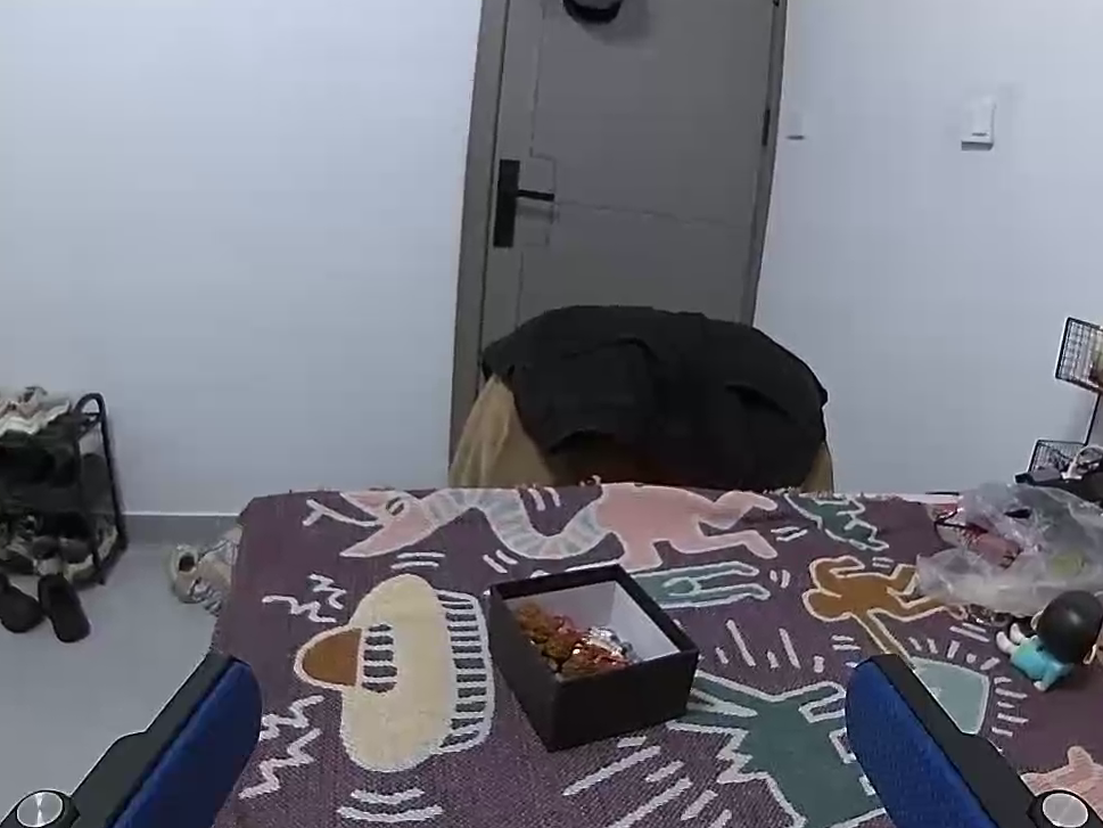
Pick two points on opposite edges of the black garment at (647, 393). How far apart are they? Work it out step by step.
Real size ≈ 48.0 cm
Edge pixels: (484, 370), (821, 418)
Apparent size = √((821 − 484)² + (418 − 370)²) = 340 px
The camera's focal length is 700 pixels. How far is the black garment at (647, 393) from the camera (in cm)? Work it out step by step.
Depth = focal length × real size ÷ apparent size = 700 × 48.0 ÷ 340 = 98.8 cm
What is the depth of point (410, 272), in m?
1.798
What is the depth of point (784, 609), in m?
0.588
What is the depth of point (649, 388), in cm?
92.8
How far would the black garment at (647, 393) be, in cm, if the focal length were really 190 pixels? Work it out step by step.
Depth = focal length × real size ÷ apparent size = 190 × 48.0 ÷ 340 = 26.8 cm
